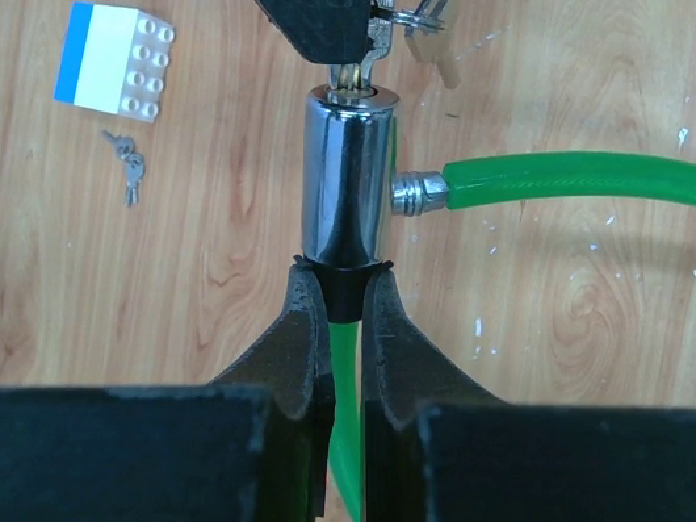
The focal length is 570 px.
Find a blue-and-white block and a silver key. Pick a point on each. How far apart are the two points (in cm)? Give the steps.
Blue-and-white block: pixel (114, 61), depth ≈ 34.2 cm
Silver key: pixel (134, 161), depth ≈ 37.3 cm
Offset in the image plane ≈ 5.8 cm
Depth offset = 37.3 − 34.2 = 3.1 cm
Straight-line distance = √(offset in the image plane² + depth offset²) = √(5.8² + 3.1²) = 6.6 cm
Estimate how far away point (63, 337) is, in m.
0.397
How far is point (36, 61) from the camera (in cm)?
41.9
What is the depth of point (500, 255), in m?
0.275
